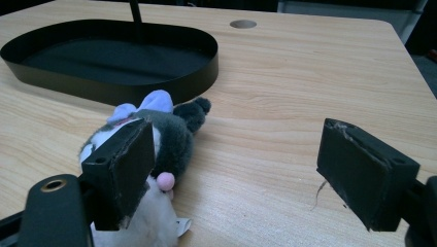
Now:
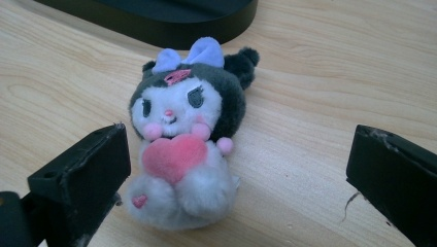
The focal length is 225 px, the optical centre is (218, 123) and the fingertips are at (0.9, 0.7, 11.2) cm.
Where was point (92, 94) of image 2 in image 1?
[58, 152]
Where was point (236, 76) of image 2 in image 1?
[183, 118]
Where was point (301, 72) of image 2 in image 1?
[259, 117]
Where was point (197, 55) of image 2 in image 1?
[147, 104]
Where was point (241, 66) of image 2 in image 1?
[190, 111]
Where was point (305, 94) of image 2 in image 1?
[263, 135]
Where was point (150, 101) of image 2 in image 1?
[96, 144]
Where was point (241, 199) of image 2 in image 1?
[193, 245]
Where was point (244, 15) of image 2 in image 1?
[203, 76]
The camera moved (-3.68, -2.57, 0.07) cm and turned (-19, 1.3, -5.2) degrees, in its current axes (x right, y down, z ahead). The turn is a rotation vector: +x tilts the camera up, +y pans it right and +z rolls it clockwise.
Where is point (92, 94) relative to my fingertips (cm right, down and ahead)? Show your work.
In image 1: (58, 152)
Lens distortion: small
Corrected for the turn = (58, 152) rotated by (19, -1.3, 5.2) degrees = (48, 61)
Shift in x = 48 - 92 = -44 px
Pixels from centre = 48 - 218 = -170 px
Depth = (focal length * move right - pixels from centre * move ahead) / shift = (225 * (-3.68) - (-170) * 0.07) / (-44) = (-828 - (-11.9)) / (-44) = -816.1 / (-44) = 18.5 cm
Right of the camera = (x - centre x) * depth / focal length = (92 - 218) * 18.5 / 225 = -10.4 cm
Down from the camera = (y - centre y) * depth / focal length = (94 - 123) * 18.5 / 225 = -2.4 cm
From the fingertips = (right, down, depth) - fingertips = (-10.4, -2.4, 18.5) - (0.9, 0.7, 11.2) = (-11.3, -3.1, 7.3) cm
Is that point where the fingertips would close? no
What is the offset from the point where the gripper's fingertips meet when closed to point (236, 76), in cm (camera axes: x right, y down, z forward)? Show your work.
In image 1: (183, 118)
Lens distortion: small
Corrected for the turn = (183, 118) rotated by (19, -1.3, 5.2) degrees = (179, 36)
Shift in x = 179 - 236 = -57 px
Pixels from centre = 179 - 218 = -39 px
Depth = (focal length * move right - pixels from centre * move ahead) / shift = (225 * (-3.68) - (-39) * 0.07) / (-57) = (-828 - (-2.73)) / (-57) = -825.27 / (-57) = 14.5 cm
Right of the camera = (x - centre x) * depth / focal length = (236 - 218) * 14.5 / 225 = 1.2 cm
Down from the camera = (y - centre y) * depth / focal length = (76 - 123) * 14.5 / 225 = -3.0 cm
From the fingertips = (right, down, depth) - fingertips = (1.2, -3.0, 14.5) - (0.9, 0.7, 11.2) = (0.3, -3.7, 3.3) cm
Is that point where the fingertips would close? no
